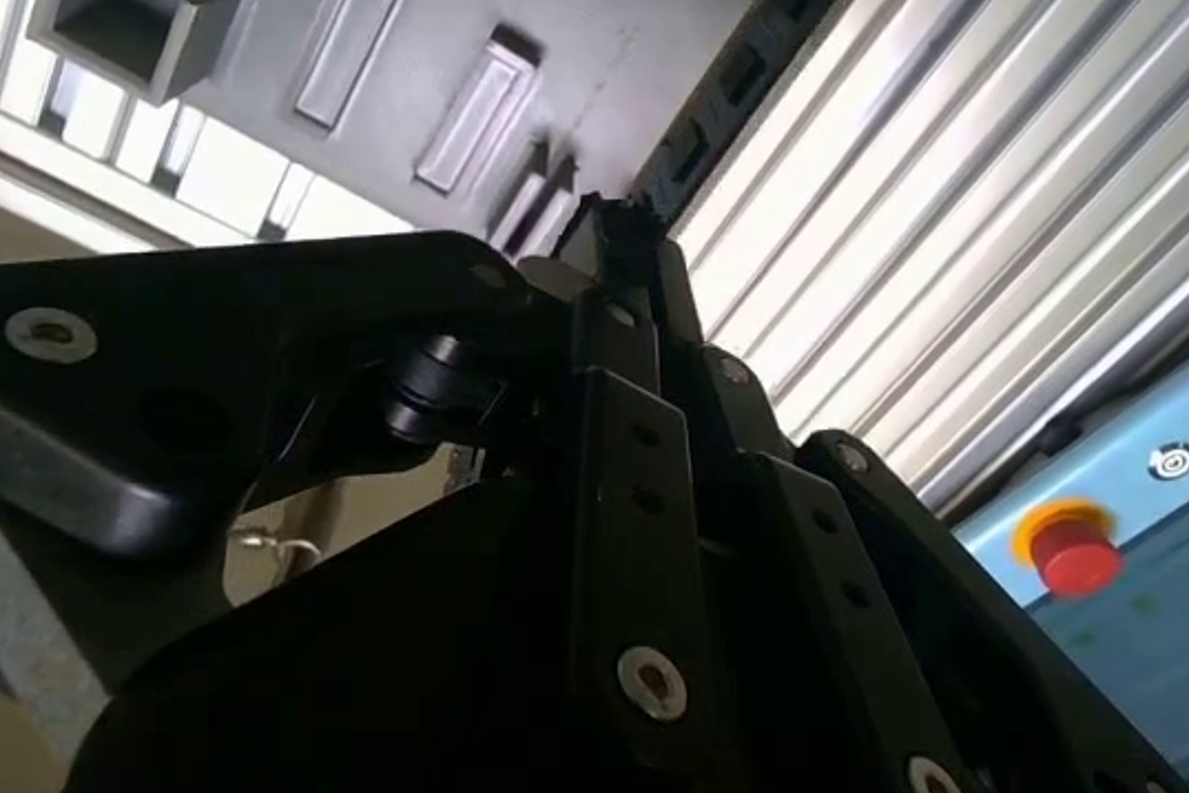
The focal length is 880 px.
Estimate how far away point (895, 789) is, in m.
0.060
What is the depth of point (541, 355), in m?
0.108
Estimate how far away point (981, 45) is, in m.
0.281
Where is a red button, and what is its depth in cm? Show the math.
Position in the image: (1077, 561)
Edges: (1057, 521), (1093, 592)
Size in pixels = √((1093 - 1057)² + (592 - 521)²) = 80 px
True size ≈ 2.9 cm
Depth = focal length × true size / size in pixels = 880 × 2.9 / 80 = 31.9 cm
